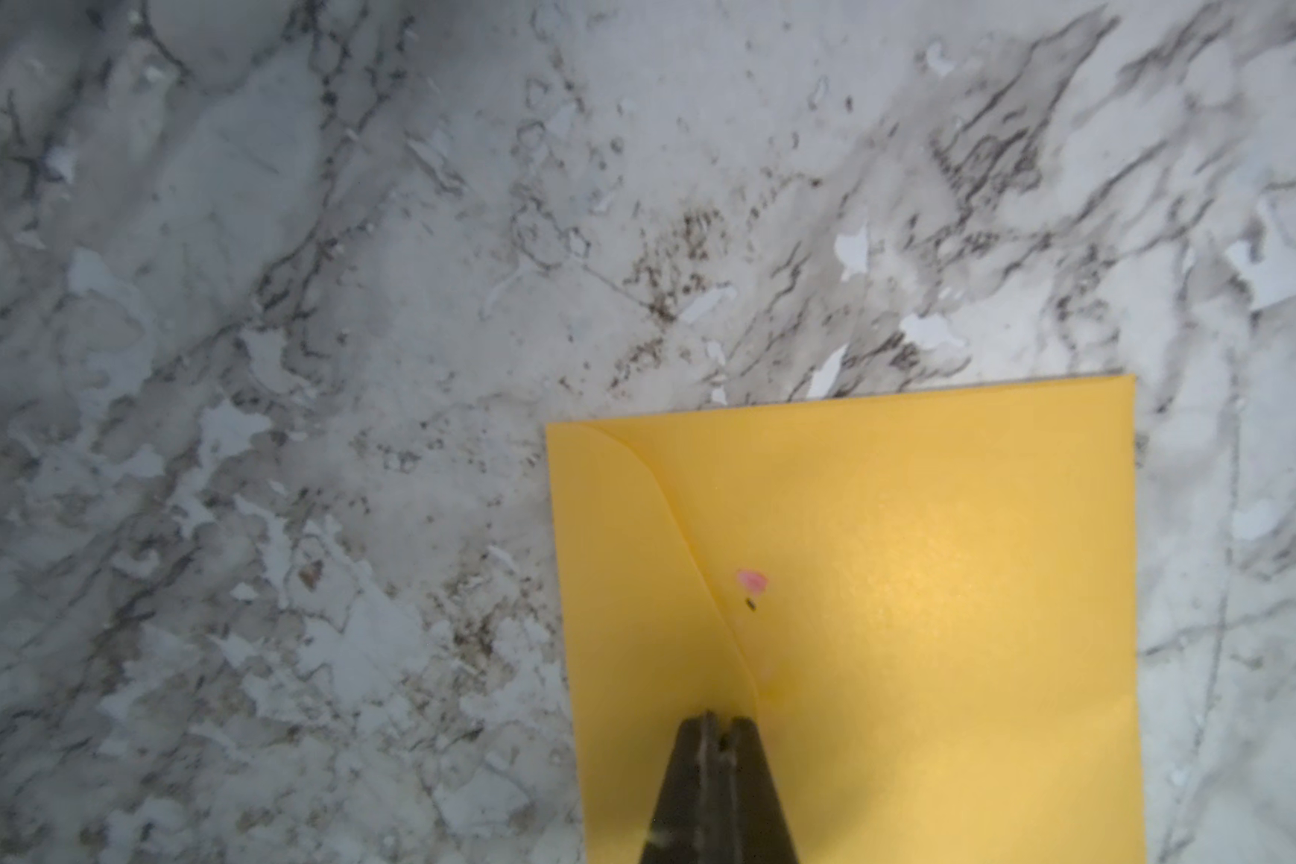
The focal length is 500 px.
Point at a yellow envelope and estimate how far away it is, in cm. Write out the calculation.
Position in the image: (914, 581)
Endpoints: (566, 648), (1136, 635)
Size in the image = √((1136 − 566)² + (648 − 635)²) = 570 px
Real size ≈ 10.1 cm
Distance = focal length × real size ÷ size in the image = 500 × 10.1 ÷ 570 = 8.9 cm
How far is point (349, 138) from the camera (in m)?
0.09
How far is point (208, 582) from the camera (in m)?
0.09
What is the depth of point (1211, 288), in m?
0.08
